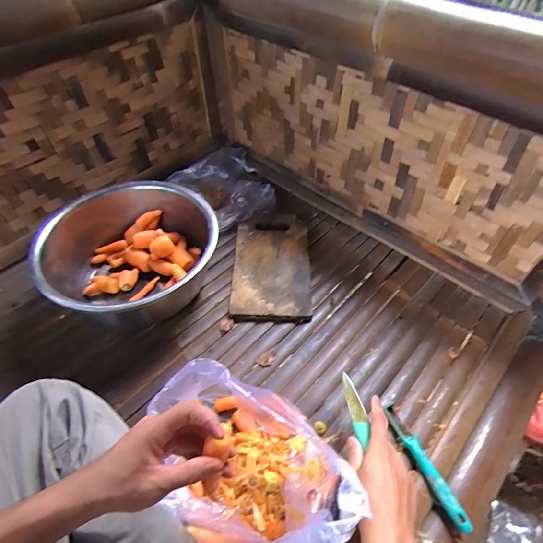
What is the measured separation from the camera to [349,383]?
0.524 m

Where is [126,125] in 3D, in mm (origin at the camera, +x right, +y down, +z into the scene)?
(-314, -318, 778)

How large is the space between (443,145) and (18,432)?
73.4 centimetres

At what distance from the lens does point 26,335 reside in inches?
25.50

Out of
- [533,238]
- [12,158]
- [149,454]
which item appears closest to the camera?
[149,454]

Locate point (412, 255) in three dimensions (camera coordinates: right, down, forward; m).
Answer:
(0.301, -0.034, 0.763)

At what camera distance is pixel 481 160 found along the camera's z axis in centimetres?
58.2

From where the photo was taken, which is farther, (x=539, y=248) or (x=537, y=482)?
(x=537, y=482)

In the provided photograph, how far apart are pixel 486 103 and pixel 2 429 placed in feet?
2.549

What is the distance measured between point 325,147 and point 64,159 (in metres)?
0.544

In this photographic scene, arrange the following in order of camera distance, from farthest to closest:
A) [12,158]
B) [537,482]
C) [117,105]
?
[537,482], [117,105], [12,158]

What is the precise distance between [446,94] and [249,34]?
425 mm

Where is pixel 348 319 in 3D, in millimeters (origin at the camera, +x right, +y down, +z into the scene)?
(145, 91, 674)

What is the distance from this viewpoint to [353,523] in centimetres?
29.0

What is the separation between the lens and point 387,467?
392 millimetres

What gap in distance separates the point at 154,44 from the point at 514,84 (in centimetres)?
66.0

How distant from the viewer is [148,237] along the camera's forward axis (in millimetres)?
714

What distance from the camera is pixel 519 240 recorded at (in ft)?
2.007

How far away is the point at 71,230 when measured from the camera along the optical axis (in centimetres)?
81.4

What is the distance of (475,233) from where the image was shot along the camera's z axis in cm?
66.0

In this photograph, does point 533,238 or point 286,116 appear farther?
point 286,116

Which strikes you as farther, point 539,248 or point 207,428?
point 539,248

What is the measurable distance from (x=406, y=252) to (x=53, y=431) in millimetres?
688
